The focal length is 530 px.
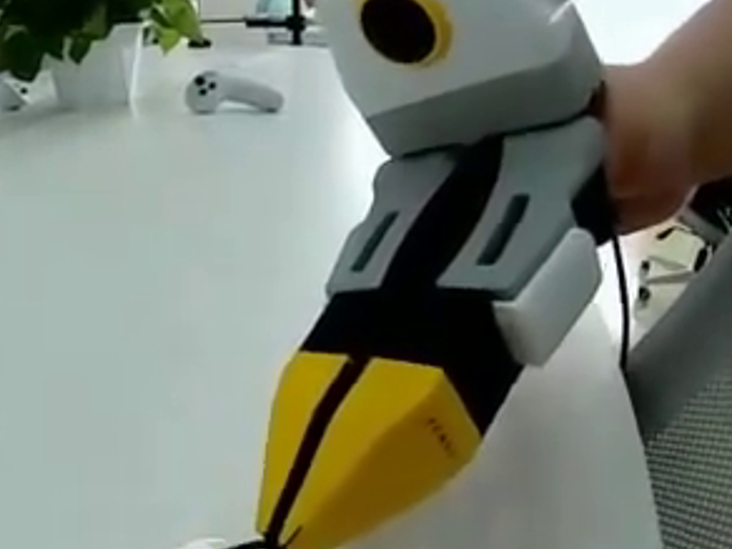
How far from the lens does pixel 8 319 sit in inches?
8.76

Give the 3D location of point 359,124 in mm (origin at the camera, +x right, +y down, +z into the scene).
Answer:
(-2, -187, 647)

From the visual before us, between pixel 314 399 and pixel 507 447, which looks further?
pixel 507 447

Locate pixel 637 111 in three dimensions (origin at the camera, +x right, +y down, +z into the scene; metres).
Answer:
(0.101, -0.060, 0.169)

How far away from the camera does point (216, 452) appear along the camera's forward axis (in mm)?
174

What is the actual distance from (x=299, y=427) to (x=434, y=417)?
32 millimetres

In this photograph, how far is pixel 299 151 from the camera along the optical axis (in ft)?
1.68

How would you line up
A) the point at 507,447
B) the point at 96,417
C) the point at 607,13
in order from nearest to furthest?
1. the point at 96,417
2. the point at 507,447
3. the point at 607,13

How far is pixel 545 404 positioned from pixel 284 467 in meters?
0.15

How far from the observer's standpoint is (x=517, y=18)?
0.411 ft

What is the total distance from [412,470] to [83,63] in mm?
756

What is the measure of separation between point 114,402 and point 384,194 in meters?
0.13

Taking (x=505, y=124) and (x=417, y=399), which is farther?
(x=505, y=124)

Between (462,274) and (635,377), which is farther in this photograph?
(635,377)

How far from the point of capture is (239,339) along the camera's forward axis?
234mm

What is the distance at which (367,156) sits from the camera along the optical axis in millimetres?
520

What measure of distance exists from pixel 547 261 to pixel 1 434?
7.58 inches

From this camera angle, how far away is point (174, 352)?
0.718ft

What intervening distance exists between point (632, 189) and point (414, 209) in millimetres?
89

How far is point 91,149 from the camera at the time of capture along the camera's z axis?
1.625 ft

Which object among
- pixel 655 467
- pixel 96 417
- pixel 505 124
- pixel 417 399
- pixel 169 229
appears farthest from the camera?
pixel 169 229

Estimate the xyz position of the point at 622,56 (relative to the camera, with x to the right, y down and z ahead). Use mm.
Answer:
(2618, -2162, 4480)

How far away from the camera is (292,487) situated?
0.11 metres
